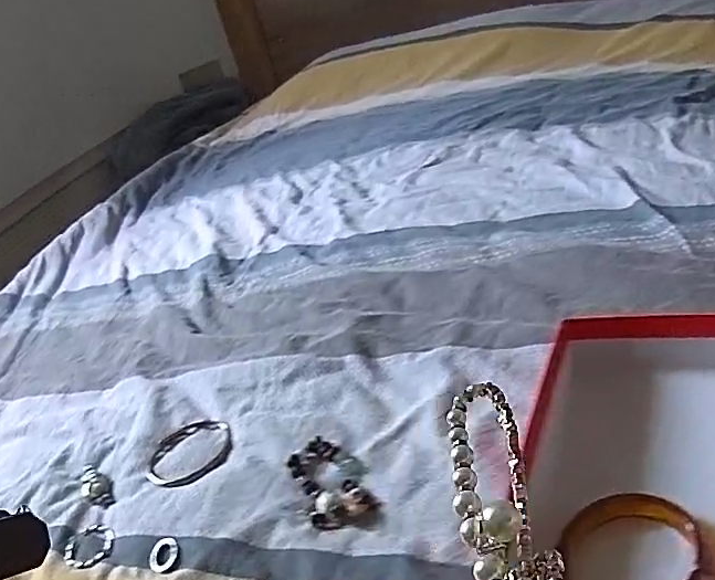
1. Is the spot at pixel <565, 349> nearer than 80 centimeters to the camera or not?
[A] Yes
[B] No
[A]
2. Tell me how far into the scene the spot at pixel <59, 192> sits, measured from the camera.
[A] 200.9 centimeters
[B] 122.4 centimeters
[A]
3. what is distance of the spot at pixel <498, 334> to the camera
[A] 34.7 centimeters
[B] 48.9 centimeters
[B]
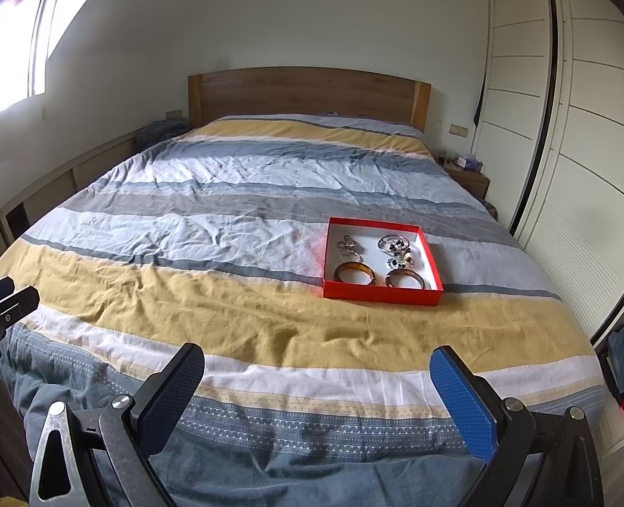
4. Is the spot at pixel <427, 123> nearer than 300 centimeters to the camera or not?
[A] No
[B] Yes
[B]
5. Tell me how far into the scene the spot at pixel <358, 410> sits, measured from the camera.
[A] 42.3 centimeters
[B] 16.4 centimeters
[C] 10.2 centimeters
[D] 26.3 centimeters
[D]
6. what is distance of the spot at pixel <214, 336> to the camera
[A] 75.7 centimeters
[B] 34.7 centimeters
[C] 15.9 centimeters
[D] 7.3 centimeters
[B]
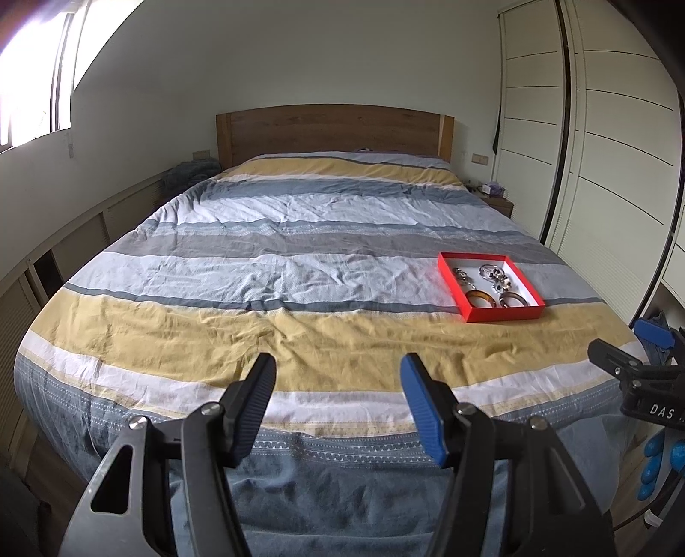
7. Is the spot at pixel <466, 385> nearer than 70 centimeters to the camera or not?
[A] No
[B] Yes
[B]
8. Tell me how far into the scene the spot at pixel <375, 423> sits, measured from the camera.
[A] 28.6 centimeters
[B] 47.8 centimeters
[A]
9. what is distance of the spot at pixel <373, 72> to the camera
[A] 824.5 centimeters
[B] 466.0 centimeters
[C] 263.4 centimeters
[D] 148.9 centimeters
[D]
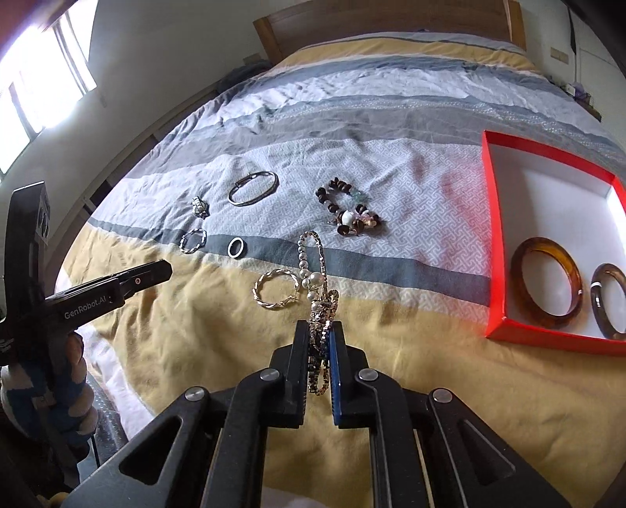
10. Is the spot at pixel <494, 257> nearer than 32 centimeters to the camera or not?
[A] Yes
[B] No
[A]
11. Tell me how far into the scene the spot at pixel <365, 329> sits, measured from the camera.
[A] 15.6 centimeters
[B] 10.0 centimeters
[A]
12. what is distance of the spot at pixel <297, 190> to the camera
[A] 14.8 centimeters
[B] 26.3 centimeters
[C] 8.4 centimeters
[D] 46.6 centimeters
[B]
